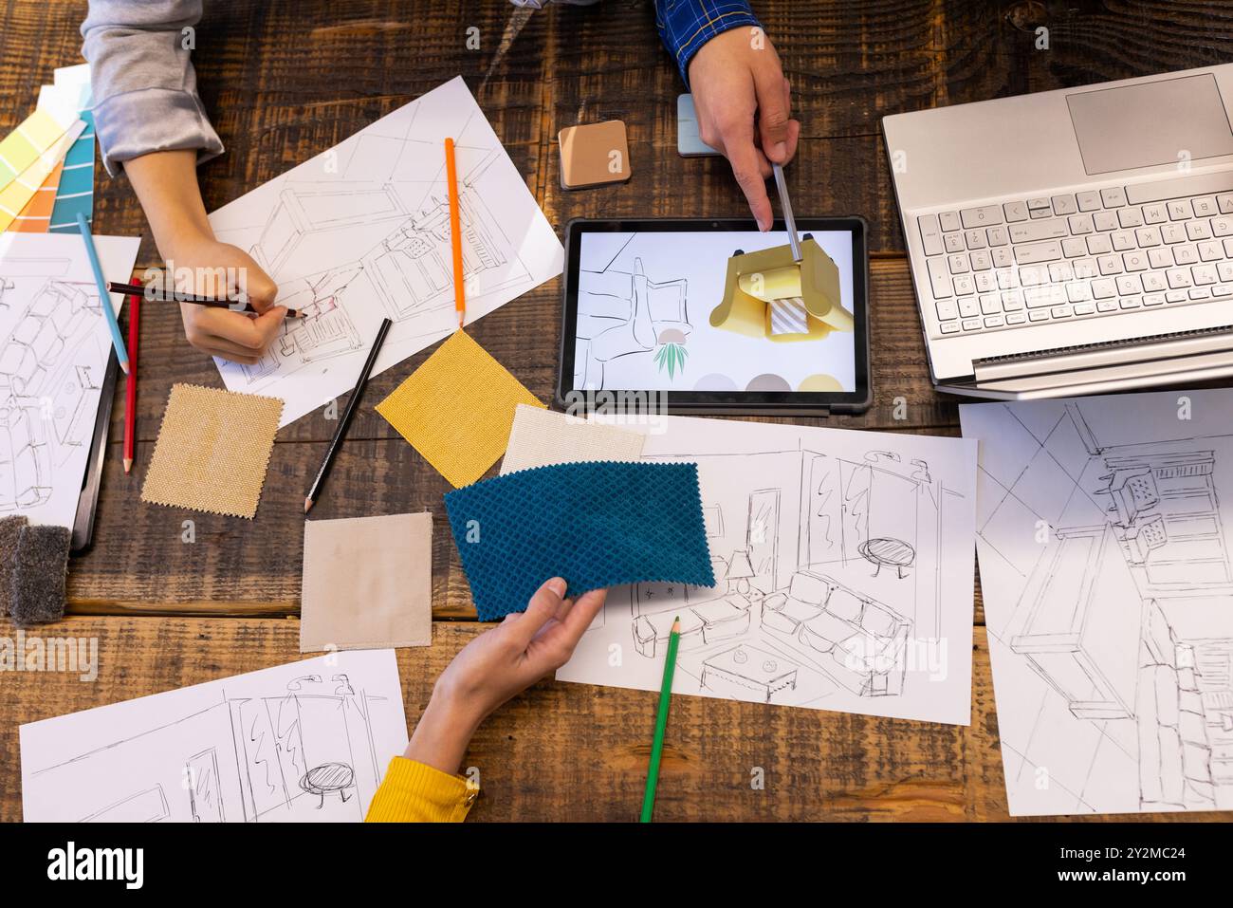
Q: How far away from the viewer does the black pencil at 346,415 sit in centimetres? Return JSON.
A: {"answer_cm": 84.2}
Q: Length of the blue fabric swatch at 579,530 in centimetres? Return JSON.
A: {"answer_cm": 18.5}
Q: Work out how far the green pencil at 660,722 is from the tablet at 714,316. In centimetres, please. Return JSON.
A: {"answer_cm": 31.2}
